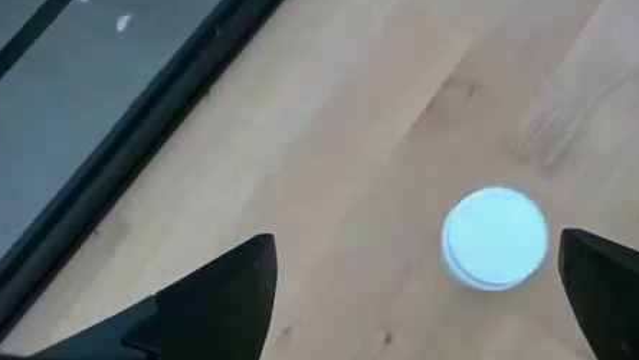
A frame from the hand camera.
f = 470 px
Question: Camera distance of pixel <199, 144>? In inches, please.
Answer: 11.0 inches

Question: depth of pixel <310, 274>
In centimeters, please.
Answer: 24.7 centimeters

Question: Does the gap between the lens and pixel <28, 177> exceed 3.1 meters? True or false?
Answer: false

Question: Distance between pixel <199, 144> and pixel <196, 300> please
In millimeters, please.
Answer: 213 millimeters

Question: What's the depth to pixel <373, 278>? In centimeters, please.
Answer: 24.0 centimeters

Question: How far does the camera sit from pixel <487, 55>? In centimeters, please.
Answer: 25.3 centimeters

